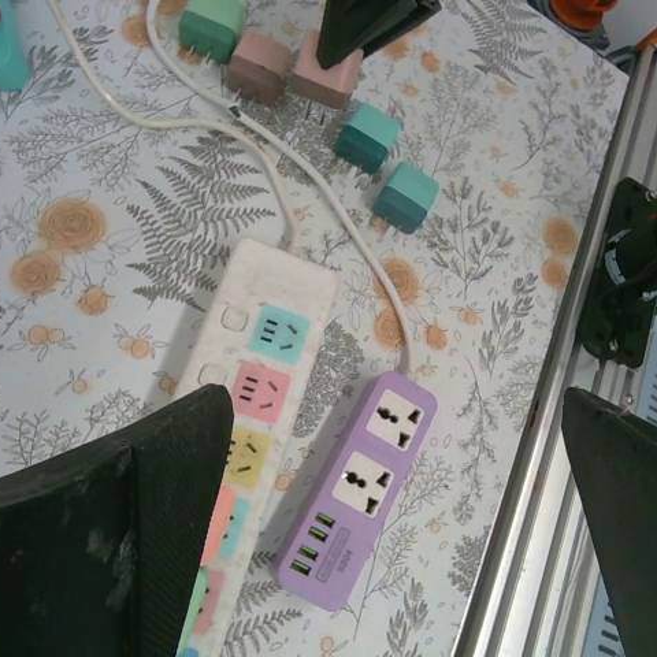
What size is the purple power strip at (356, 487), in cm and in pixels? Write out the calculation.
True span ≈ 15.6 cm
Edge pixels: (302, 596), (410, 380)
Span in pixels = sqrt((410 - 302)^2 + (596 - 380)^2) = 241 px
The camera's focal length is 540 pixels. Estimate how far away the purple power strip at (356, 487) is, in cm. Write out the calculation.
Distance from the camera = focal length * true span / span in pixels = 540 * 15.6 / 241 = 35.0 cm
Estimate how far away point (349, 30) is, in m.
0.359
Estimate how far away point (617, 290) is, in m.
0.504
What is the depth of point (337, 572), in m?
0.338
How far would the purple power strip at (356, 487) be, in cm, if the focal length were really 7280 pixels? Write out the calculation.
Distance from the camera = focal length * true span / span in pixels = 7280 * 15.6 / 241 = 471.2 cm
